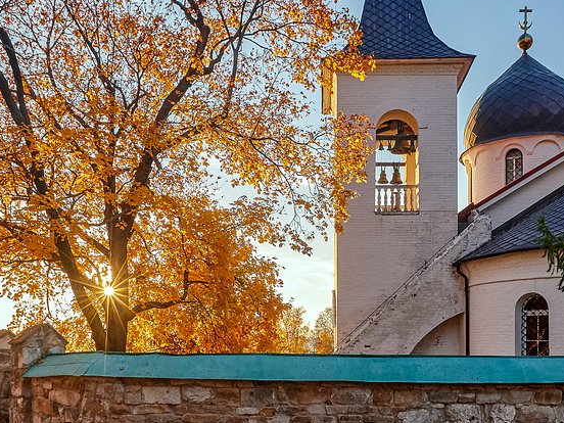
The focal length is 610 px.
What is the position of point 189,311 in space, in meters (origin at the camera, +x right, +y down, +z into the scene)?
(-1.72, 1.86, 11.31)

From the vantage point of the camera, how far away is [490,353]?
1241cm

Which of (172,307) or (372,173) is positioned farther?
(372,173)

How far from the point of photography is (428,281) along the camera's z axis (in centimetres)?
1324

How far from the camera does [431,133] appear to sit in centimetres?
1470

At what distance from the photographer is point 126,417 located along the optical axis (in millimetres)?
6076

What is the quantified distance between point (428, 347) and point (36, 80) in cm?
981

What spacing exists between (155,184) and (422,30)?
847 centimetres

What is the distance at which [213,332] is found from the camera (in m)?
11.5

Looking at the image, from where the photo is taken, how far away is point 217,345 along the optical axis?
37.9 feet

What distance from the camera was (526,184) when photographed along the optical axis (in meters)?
15.9

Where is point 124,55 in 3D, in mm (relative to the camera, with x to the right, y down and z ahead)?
(-2745, -2691, 10795)

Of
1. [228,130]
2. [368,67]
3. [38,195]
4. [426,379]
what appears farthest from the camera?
[368,67]

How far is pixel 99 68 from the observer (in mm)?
10493

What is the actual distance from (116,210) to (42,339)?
292 cm

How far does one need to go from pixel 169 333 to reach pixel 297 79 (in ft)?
18.4

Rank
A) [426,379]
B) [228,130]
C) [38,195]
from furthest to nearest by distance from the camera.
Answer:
[228,130] → [38,195] → [426,379]

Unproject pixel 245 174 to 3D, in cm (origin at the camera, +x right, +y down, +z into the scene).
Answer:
(-65, -65, 1102)

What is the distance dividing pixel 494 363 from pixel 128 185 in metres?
6.48

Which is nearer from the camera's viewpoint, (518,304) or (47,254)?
(47,254)

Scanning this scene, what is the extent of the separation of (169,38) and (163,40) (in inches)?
4.2

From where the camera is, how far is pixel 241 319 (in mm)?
11273

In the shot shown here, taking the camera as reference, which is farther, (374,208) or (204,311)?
(374,208)
